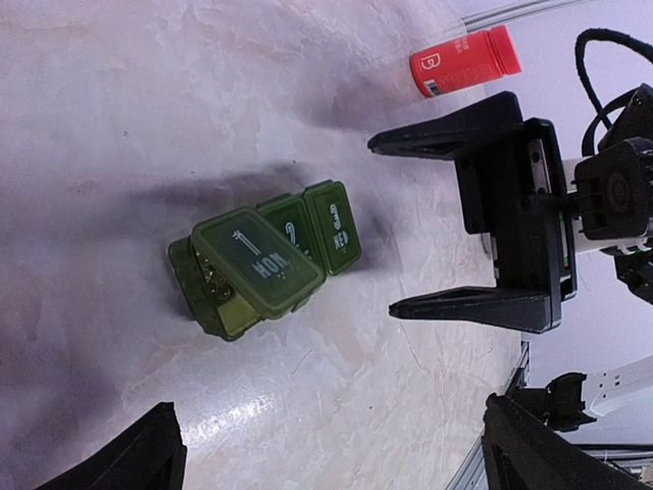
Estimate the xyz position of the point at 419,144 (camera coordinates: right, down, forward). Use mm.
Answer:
(46, -51, 173)

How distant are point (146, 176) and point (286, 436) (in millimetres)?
132

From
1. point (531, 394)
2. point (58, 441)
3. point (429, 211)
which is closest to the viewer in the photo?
point (58, 441)

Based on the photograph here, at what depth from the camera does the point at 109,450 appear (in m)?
0.063

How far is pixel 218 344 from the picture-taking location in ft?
0.451

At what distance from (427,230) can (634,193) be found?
215mm

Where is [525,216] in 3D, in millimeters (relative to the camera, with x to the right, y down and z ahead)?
(102, -15, 167)

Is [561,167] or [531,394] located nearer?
[561,167]

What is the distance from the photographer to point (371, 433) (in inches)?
8.32

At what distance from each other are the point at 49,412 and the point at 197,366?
6.1 centimetres

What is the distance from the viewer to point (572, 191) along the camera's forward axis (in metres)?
0.161

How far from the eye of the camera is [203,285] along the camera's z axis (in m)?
0.113

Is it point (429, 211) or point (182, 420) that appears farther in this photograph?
point (429, 211)

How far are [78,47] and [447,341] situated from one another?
343mm

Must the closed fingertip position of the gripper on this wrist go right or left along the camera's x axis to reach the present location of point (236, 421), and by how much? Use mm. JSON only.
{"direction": "left", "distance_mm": 40}

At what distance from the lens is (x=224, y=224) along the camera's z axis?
0.114 meters

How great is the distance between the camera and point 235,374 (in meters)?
0.142

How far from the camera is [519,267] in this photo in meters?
0.176

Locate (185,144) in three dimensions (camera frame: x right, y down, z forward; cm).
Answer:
(-5.8, -4.1, 13.5)

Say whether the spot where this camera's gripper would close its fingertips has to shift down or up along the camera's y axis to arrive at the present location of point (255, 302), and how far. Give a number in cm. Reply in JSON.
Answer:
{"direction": "up", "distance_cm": 3.5}

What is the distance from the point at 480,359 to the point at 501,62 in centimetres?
33.5

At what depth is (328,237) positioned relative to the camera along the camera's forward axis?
159 millimetres

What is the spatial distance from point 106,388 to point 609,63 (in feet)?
2.950

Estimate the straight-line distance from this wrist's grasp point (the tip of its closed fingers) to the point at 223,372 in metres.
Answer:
0.062

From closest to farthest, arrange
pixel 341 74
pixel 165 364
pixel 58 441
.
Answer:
1. pixel 58 441
2. pixel 165 364
3. pixel 341 74

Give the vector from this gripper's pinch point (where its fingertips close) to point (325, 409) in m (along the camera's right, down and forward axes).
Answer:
(-0.002, 0.038, 0.087)

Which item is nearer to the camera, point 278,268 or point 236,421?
point 278,268
